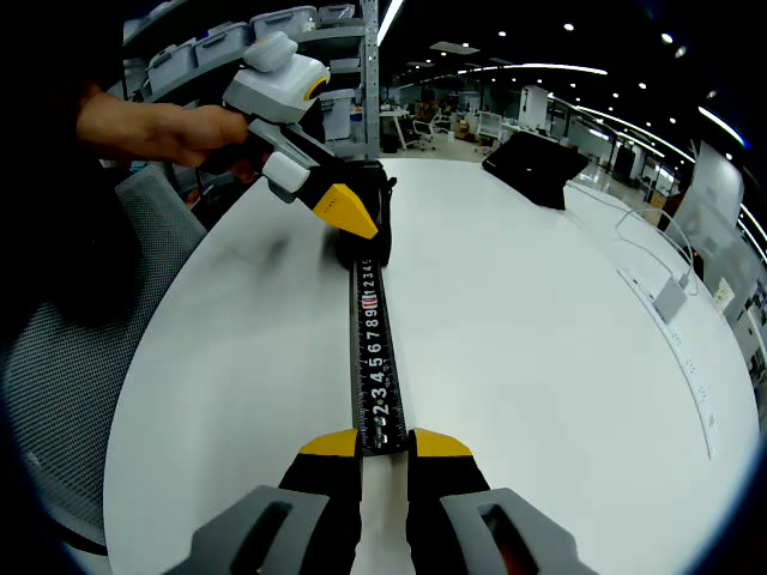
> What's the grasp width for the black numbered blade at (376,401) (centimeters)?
2.4 cm
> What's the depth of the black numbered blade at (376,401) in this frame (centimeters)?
12.1 cm
